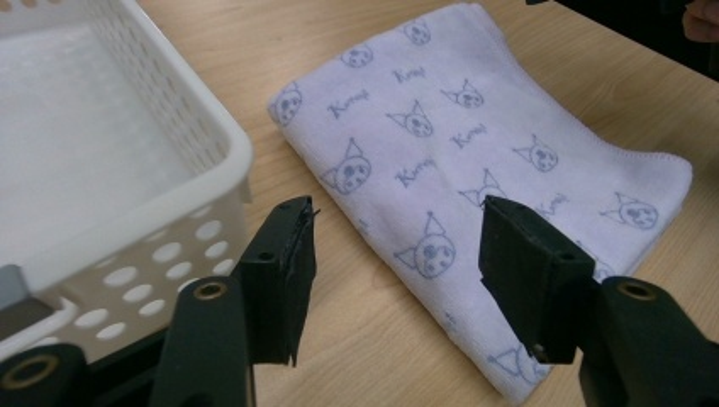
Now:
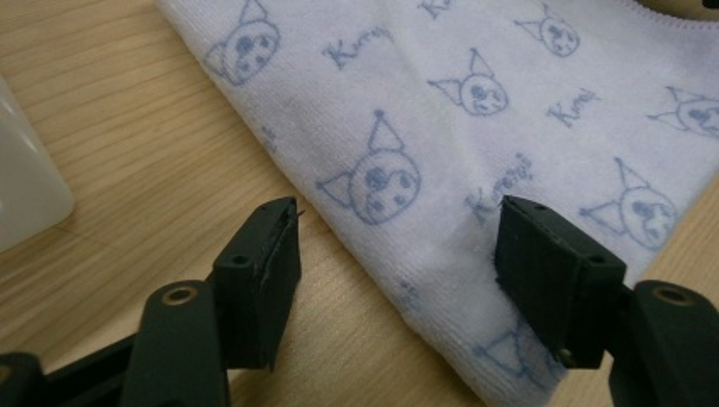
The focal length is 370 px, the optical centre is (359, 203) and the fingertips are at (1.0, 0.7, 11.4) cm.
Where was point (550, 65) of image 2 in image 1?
[536, 178]
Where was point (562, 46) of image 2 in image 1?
[545, 164]
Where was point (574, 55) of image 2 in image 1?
[553, 170]
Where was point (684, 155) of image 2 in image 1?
[621, 240]
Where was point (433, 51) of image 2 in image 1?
[460, 171]
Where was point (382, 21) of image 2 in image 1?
[429, 154]
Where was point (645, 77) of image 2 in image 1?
[601, 186]
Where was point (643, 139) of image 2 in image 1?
[595, 229]
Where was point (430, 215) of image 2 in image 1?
[462, 272]
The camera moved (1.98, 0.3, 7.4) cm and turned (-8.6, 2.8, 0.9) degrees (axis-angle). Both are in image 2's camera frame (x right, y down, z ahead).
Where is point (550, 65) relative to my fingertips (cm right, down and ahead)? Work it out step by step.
In image 1: (536, 178)
Lens distortion: small
Without the rotation = (536, 178) rotated by (8.6, -2.8, -0.9) degrees = (517, 120)
Parallax in y = 120 - 65 = 55 px
Pixels from centre = 120 - 203 = -83 px
Depth = (focal length · move down - pixels from centre · move ahead) / parallax = (370 · 0.3 - (-83) · 7.4) / 55 = (111 - (-614.2)) / 55 = 725.2 / 55 = 13.2 cm
Right of the camera = (x - centre x) · depth / focal length = (550 - 359) · 13.2 / 370 = 6.8 cm
Down from the camera = (y - centre y) · depth / focal length = (65 - 203) · 13.2 / 370 = -4.9 cm
Offset = (right, down, depth) - fingertips = (6.8, -4.9, 13.2) - (1.0, 0.7, 11.4) = (5.8, -5.6, 1.8) cm
Between the fingers? no
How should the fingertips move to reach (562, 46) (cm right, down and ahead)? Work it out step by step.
In image 1: (545, 164)
Lens distortion: small
Without the rotation = (545, 164) rotated by (8.6, -2.8, -0.9) degrees = (527, 105)
Parallax in y = 105 - 46 = 59 px
Pixels from centre = 105 - 203 = -98 px
Depth = (focal length · move down - pixels from centre · move ahead) / parallax = (370 · 0.3 - (-98) · 7.4) / 59 = (111 - (-725.2)) / 59 = 836.2 / 59 = 14.2 cm
Right of the camera = (x - centre x) · depth / focal length = (562 - 359) · 14.2 / 370 = 7.8 cm
Down from the camera = (y - centre y) · depth / focal length = (46 - 203) · 14.2 / 370 = -6.0 cm
Offset = (right, down, depth) - fingertips = (7.8, -6.0, 14.2) - (1.0, 0.7, 11.4) = (6.8, -6.7, 2.8) cm
Between the fingers? no
